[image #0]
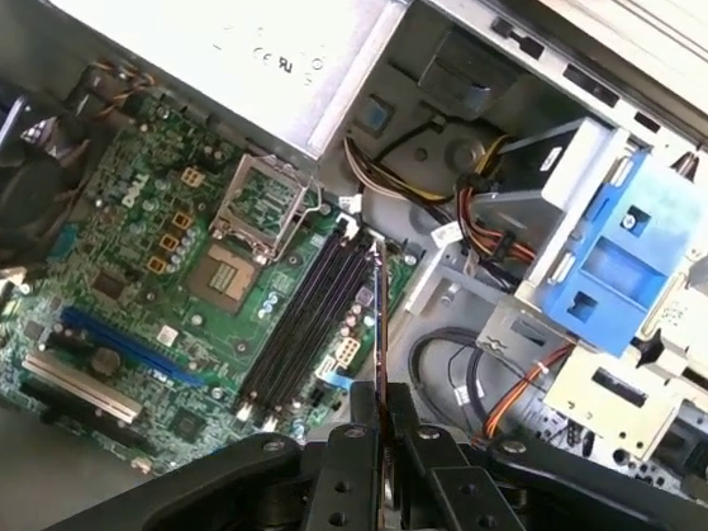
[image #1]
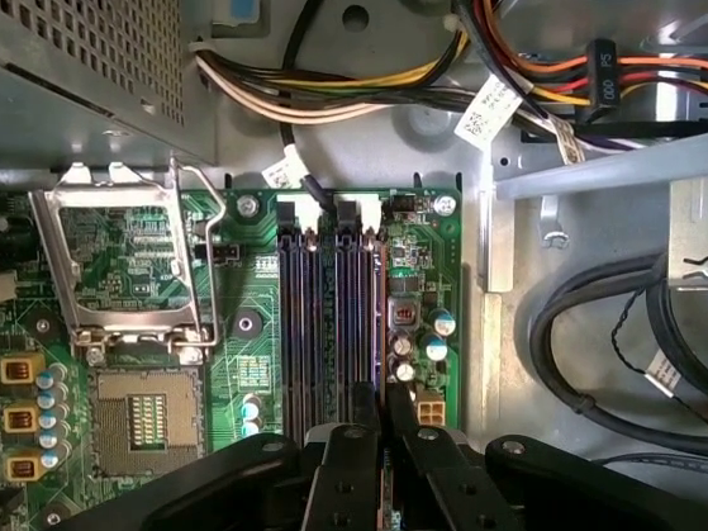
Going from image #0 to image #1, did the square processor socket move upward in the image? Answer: no
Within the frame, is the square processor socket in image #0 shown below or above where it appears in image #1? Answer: above
